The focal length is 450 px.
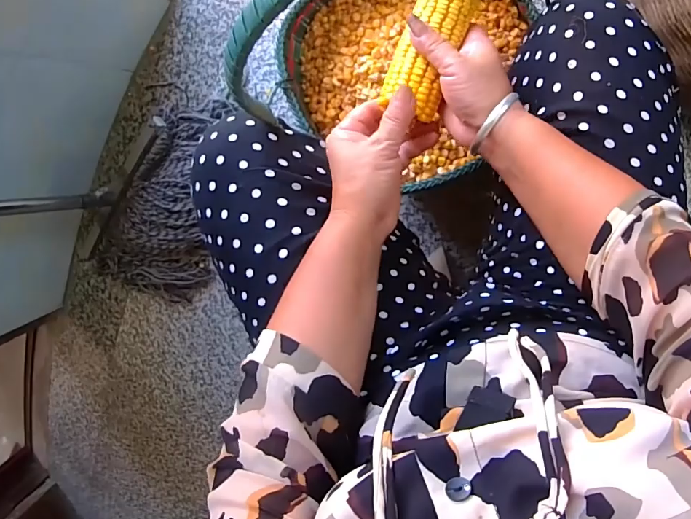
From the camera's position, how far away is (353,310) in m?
0.327

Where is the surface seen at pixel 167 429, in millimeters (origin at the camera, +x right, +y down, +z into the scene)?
(-426, 396, 941)

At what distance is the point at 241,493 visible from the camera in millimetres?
253

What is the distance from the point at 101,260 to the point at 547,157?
0.873 m

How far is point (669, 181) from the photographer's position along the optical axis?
0.274 m

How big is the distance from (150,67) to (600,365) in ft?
2.803

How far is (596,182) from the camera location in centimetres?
25.7

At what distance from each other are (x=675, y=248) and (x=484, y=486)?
6.96 inches

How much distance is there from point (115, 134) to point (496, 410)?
85.2cm

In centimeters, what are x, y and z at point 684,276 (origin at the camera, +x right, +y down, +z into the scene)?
(19.6, 1.5, 20.9)

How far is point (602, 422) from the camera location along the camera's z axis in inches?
6.84

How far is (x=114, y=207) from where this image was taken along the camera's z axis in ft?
2.587

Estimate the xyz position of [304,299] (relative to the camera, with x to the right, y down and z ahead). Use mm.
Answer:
(-29, 28, 316)

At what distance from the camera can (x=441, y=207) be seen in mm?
691

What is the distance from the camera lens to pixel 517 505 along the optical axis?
16.8 cm

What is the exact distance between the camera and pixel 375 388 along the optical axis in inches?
13.69

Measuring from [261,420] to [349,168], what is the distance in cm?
19.1
